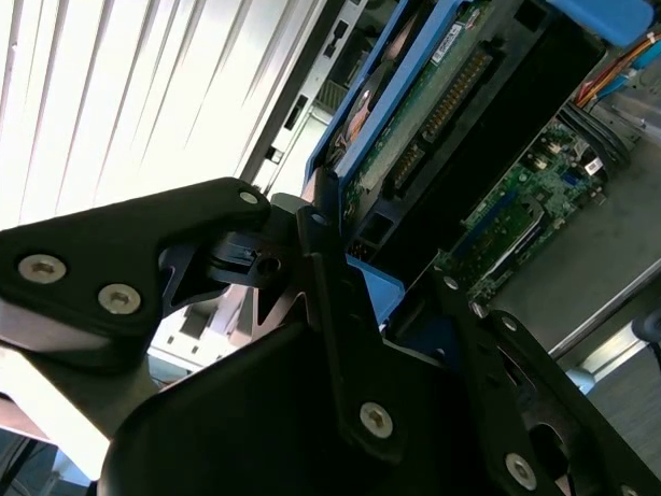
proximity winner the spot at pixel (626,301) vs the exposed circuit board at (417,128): exposed circuit board at (417,128)
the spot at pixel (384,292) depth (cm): 12.6
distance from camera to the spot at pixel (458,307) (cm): 11.6
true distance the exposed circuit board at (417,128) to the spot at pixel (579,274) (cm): 42.2
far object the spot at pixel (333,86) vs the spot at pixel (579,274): spot at pixel (579,274)
